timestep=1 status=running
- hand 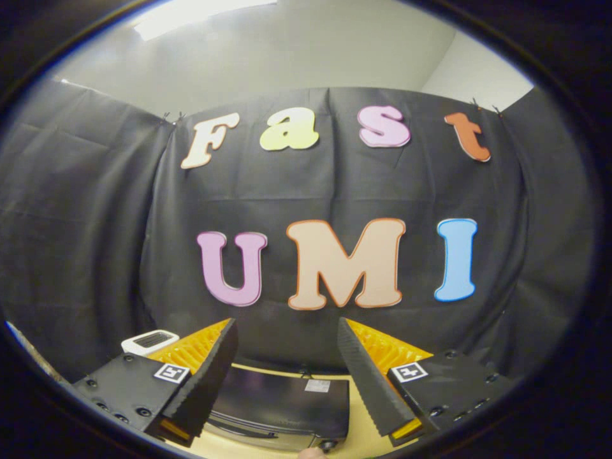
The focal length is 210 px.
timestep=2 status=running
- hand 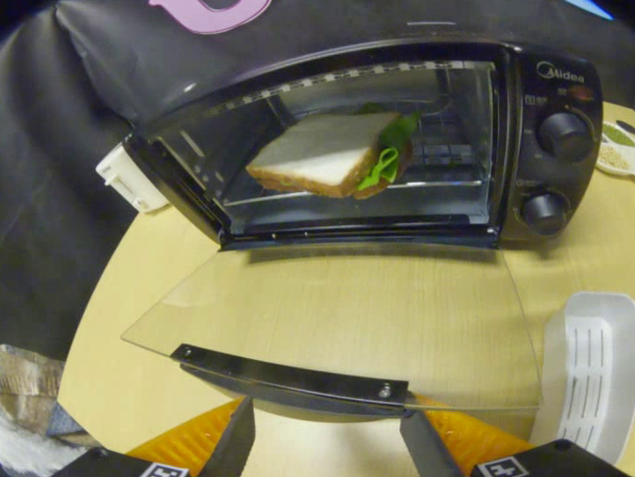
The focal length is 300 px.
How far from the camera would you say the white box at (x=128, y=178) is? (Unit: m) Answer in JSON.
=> {"value_m": 0.436}
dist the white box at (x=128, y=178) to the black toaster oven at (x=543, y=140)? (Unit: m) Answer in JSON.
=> {"value_m": 0.551}
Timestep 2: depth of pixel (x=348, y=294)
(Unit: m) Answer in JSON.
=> {"value_m": 0.264}
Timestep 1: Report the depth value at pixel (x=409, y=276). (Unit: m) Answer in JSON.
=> {"value_m": 0.578}
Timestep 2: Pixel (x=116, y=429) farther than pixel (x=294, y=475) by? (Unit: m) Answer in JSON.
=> {"value_m": 0.078}
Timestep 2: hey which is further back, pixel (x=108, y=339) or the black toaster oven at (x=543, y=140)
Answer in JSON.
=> {"value": "pixel (x=108, y=339)"}
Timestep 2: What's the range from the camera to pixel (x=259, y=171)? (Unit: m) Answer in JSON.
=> {"value_m": 0.245}
